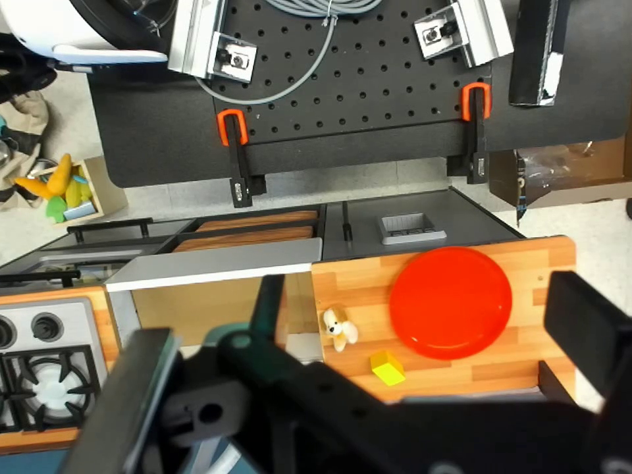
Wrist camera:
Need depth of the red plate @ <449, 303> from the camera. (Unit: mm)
The camera is 712 millimetres from the red plate @ <449, 303>.
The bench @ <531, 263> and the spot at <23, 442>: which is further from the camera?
Farther: the spot at <23, 442>
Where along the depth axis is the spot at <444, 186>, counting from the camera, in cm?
Close to 124.3 centimetres.
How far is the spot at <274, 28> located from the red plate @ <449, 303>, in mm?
I'd say 446 millimetres.
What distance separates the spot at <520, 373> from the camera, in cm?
The spot at <520, 373> sits about 74.4 centimetres away.
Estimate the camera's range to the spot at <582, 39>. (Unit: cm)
The spot at <582, 39> sits about 55.5 centimetres away.
